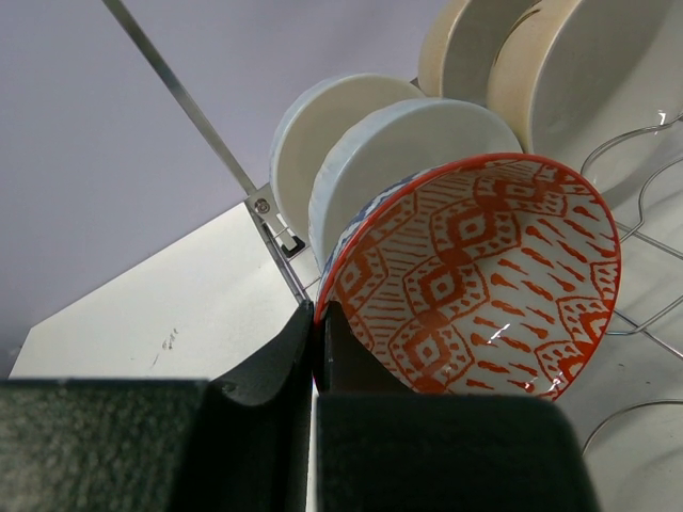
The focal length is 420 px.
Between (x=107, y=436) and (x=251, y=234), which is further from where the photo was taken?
(x=251, y=234)

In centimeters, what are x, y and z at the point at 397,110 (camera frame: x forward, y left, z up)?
(19.7, -2.7, 7.0)

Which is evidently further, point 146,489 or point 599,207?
point 599,207

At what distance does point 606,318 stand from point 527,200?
2.24 inches

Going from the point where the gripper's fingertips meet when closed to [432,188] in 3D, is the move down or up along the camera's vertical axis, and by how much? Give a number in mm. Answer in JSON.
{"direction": "up", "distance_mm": 44}

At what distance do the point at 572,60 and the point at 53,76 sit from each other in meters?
0.437

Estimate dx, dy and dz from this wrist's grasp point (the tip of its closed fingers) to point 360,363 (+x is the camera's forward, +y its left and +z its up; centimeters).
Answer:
(-5.9, -1.0, -0.5)

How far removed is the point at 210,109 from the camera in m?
0.444

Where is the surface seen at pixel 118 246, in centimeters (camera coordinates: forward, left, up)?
(51.5, 27.4, 1.5)

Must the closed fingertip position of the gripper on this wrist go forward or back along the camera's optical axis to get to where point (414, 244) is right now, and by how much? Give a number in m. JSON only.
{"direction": "forward", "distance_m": 0.020}

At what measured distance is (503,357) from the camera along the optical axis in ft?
0.580

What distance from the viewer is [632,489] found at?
0.589 ft

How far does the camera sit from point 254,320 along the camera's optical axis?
1.194 ft

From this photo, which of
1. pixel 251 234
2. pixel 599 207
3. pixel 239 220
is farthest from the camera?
pixel 239 220

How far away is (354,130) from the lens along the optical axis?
0.207 m

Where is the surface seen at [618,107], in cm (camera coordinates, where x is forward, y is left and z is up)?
(25.1, -17.0, 9.2)

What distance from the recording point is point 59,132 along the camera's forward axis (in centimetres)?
42.2

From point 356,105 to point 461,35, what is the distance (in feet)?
0.244

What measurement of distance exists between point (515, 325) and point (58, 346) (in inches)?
20.49

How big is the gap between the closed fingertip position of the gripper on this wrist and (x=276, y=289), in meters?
0.234

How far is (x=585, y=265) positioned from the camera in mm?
161

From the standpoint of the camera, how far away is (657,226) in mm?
252

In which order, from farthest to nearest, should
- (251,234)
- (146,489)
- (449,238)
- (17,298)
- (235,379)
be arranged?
(17,298) > (251,234) > (449,238) > (235,379) > (146,489)

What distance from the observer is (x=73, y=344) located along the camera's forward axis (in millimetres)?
477

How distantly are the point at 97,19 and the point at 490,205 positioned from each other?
15.84 inches

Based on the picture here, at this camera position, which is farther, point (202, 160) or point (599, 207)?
point (202, 160)

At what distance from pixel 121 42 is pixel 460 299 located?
1.309 ft
